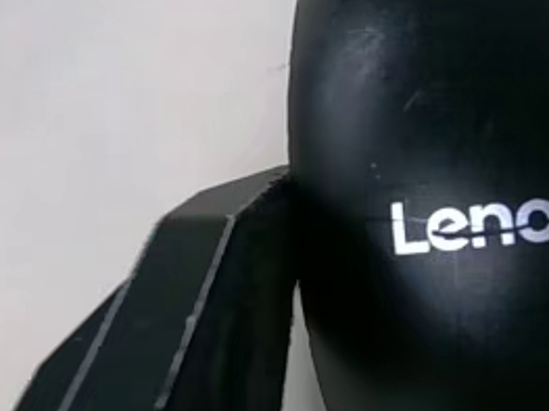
Estimate the camera's range to point (491,122). Tell me briefly.
Around 8.3 cm.
Would you say point (226,119) or point (224,357) is farther from the camera? Tell me briefly.
Farther: point (226,119)
Let me check the distance from the glossy black shell marked Lenovo at (516,211) to point (224,357). Tell me briefly.
Roughly 3.3 cm.
Point (491,122) from point (403,69), distance? Tell me briefly.
1.2 cm or so.
I need to know: is the glossy black shell marked Lenovo at (516,211) over 10 cm from the camera? Answer yes or no.
No
i need the depth for point (403,69)
Tell me briefly.
Its depth is about 9.0 cm.
How far does the camera sit from point (454,297)? Tell me briefly.
It's 8.3 cm away.
is the camera less than 4 cm away from point (458,234)
Answer yes or no.
No
